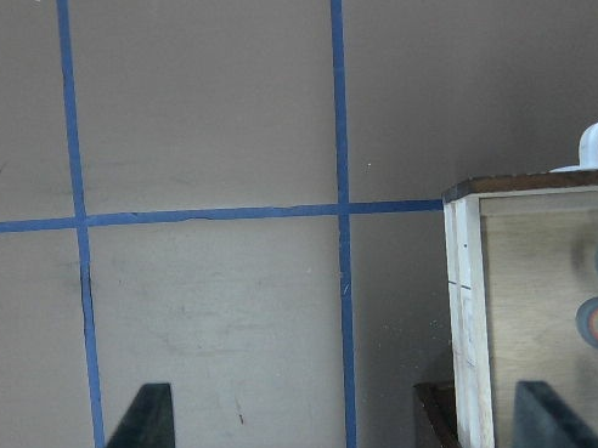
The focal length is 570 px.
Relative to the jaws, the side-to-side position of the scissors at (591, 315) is 18 cm to the right.
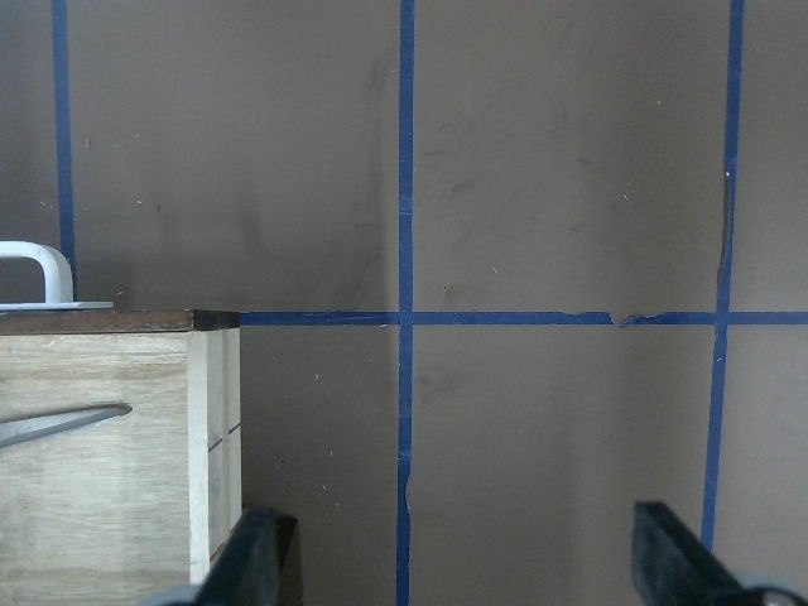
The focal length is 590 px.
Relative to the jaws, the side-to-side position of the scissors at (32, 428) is 22 cm to the left.
